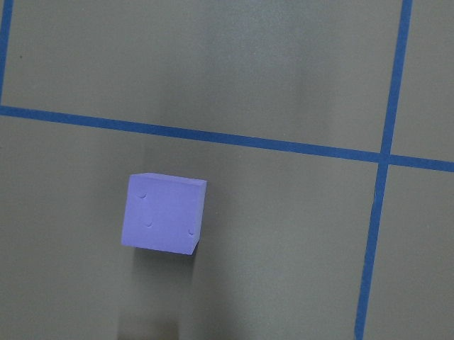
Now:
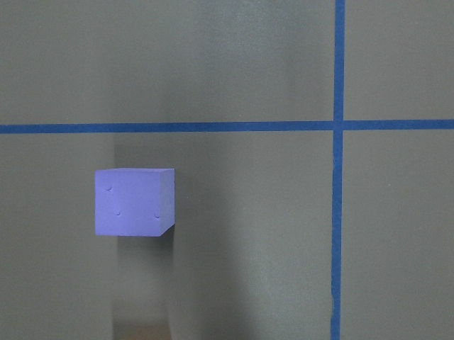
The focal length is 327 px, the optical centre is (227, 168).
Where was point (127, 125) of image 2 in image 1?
[162, 128]
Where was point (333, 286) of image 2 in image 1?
[356, 324]
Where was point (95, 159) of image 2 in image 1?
[122, 160]
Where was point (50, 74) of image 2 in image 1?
[86, 61]
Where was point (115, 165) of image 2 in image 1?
[144, 169]
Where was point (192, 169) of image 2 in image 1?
[226, 184]
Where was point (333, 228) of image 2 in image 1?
[364, 264]
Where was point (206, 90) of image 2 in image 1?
[252, 102]
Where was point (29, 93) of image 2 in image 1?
[59, 79]
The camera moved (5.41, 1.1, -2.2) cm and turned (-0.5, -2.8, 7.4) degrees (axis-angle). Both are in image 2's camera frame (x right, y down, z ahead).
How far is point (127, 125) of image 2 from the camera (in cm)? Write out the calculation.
Match in image 1: (162, 128)
Lens distortion: small
With the camera's turn undone = (162, 128) rotated by (0.5, 2.8, -7.4) degrees = (174, 133)
Shift in x = 174 - 127 = 47 px
Pixels from centre = 174 - 227 = -53 px
Depth = (focal length * move right - pixels from centre * move ahead) / shift = (327 * 5.41 - (-53) * (-2.2)) / 47 = (1769.07 - 116.6) / 47 = 1652.47 / 47 = 35.2 cm
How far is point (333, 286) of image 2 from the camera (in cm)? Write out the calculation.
Match in image 1: (356, 324)
Lens distortion: small
With the camera's turn undone = (356, 324) rotated by (0.5, 2.8, -7.4) degrees = (394, 305)
Shift in x = 394 - 333 = 61 px
Pixels from centre = 394 - 227 = 167 px
Depth = (focal length * move right - pixels from centre * move ahead) / shift = (327 * 5.41 - 167 * (-2.2)) / 61 = (1769.07 - (-367.4)) / 61 = 2136.47 / 61 = 35.0 cm
